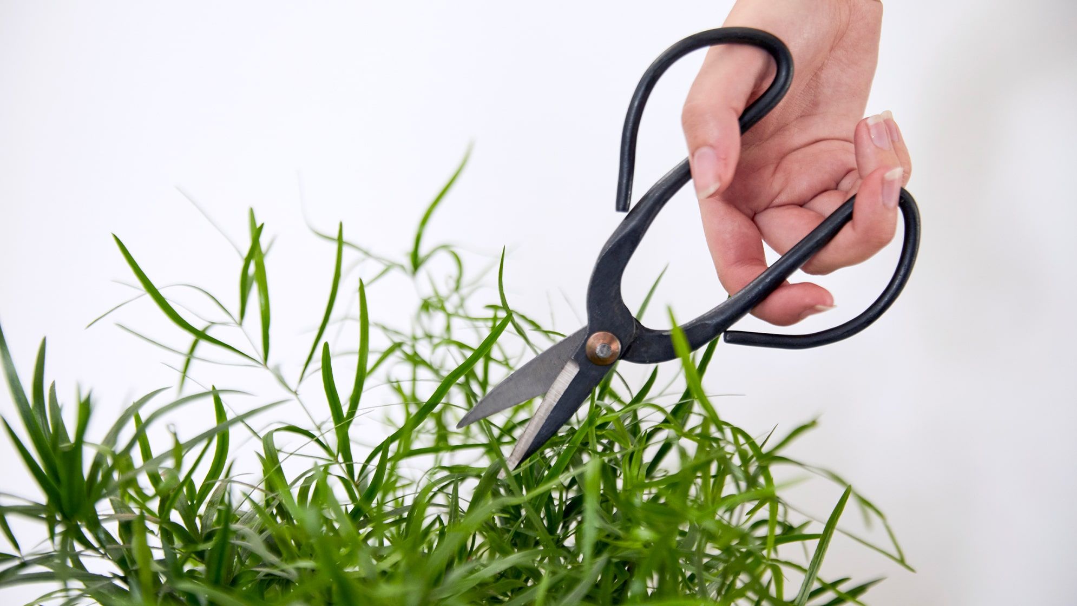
Q: I need the actual distance from the silver blade seen at (527, 380) to the black metal scissors seen at (606, 276), not the on-screen one. Tell me briefly.
A: Looks like 4.7 cm.
Q: How wide must the gripper open to fit around the silver blade seen at (527, 380)? Tell me briefly.
A: About 1.2 cm.
Q: Guess how far the black metal scissors is from the lens. Tell me briefly.
A: Roughly 36.1 cm.
Q: wondering how long the black metal scissors is
Tell me briefly.
A: It's about 16.8 cm long.
